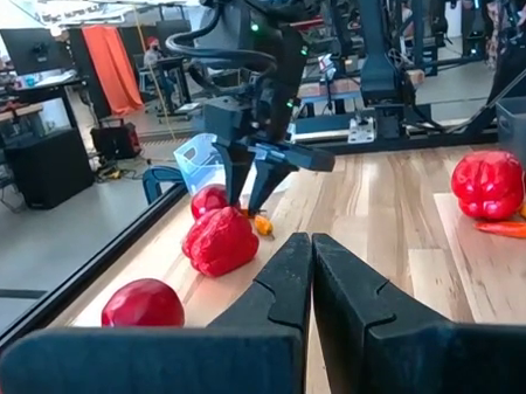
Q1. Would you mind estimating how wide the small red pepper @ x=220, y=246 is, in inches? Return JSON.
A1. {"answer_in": 3.1}

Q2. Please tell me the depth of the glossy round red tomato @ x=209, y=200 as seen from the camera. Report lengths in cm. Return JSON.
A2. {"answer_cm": 50.1}

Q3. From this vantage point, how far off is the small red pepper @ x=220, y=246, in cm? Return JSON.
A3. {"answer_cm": 41.8}

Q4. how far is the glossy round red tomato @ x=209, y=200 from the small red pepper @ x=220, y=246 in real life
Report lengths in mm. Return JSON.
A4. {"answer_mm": 99}

